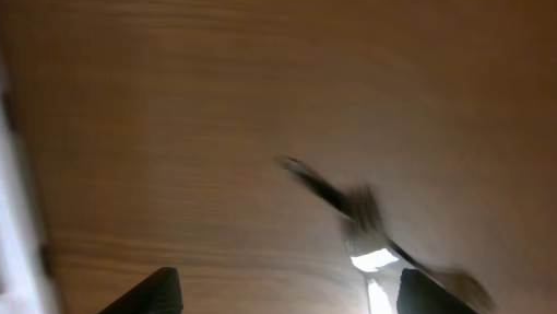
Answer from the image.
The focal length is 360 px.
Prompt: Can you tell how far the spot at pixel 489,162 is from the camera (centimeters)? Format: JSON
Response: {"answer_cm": 23.6}

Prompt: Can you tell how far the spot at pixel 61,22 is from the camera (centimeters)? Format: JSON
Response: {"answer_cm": 21.4}

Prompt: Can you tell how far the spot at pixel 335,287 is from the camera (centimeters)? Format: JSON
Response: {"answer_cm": 25.9}

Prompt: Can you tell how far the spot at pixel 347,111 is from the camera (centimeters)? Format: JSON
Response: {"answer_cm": 22.7}

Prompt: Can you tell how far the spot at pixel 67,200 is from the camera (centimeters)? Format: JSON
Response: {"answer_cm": 24.2}

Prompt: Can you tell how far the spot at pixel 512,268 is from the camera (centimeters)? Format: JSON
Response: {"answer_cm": 25.7}

